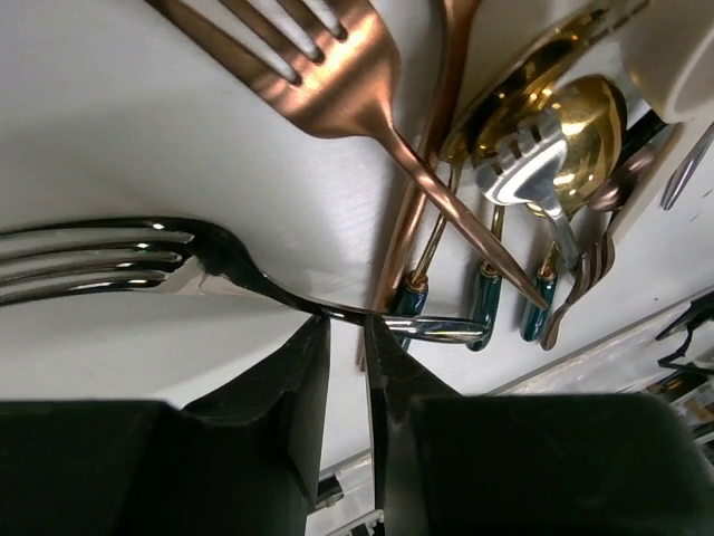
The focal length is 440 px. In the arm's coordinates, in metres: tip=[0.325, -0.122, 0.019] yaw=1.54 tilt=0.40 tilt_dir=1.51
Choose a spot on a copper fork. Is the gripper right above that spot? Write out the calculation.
Copper fork: at (336, 95)
Where the gripper would land: (340, 315)
Offset right in the image ≈ 0.002 m
Offset up in the image ≈ 0.082 m
Image right, in the arm's axes = (cos(yaw), sin(yaw)) = (cos(1.54), sin(1.54)) = (0.031, 1.000)
Image up, in the arm's axes = (-sin(yaw), cos(yaw)) = (-1.000, 0.031)
Move = offset right × image right + offset up × image up = 0.002 × (0.031, 1.000) + 0.082 × (-1.000, 0.031) = (-0.082, 0.005) m
Goal = tip + move = (0.325, -0.122) + (-0.082, 0.005) = (0.243, -0.117) m
Distance to move = √((-0.082)² + 0.005²) = 0.082 m
Lined up (within 0.02 m)? 0.082 ≥ 0.02, so no
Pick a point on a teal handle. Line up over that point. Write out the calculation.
Teal handle: at (486, 290)
Where the gripper would land: (340, 315)
Offset right in the image ≈ 0.064 m
Offset up in the image ≈ -0.018 m (measured in the arm's xy plane; from this camera angle, the point appears above the landing spot)
Image right, in the arm's axes = (cos(yaw), sin(yaw)) = (cos(1.54), sin(1.54)) = (0.031, 1.000)
Image up, in the arm's axes = (-sin(yaw), cos(yaw)) = (-1.000, 0.031)
Move = offset right × image right + offset up × image up = 0.064 × (0.031, 1.000) + (-0.018) × (-1.000, 0.031) = (0.020, 0.063) m
Goal = tip + move = (0.325, -0.122) + (0.020, 0.063) = (0.345, -0.059) m
Distance to move = √(0.020² + 0.063²) = 0.066 m
Lined up to begin with (within 0.02 m)? 0.066 ≥ 0.02, so no
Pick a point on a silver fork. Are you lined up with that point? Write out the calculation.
Silver fork: at (167, 256)
Where the gripper would land: (340, 315)
Offset right in the image ≈ -0.040 m
Offset up in the image ≈ 0.053 m
Image right, in the arm's axes = (cos(yaw), sin(yaw)) = (cos(1.54), sin(1.54)) = (0.031, 1.000)
Image up, in the arm's axes = (-sin(yaw), cos(yaw)) = (-1.000, 0.031)
Move = offset right × image right + offset up × image up = -0.040 × (0.031, 1.000) + 0.053 × (-1.000, 0.031) = (-0.054, -0.038) m
Goal = tip + move = (0.325, -0.122) + (-0.054, -0.038) = (0.271, -0.160) m
Distance to move = √((-0.054)² + (-0.038)²) = 0.066 m
Lined up (within 0.02 m)? 0.066 ≥ 0.02, so no
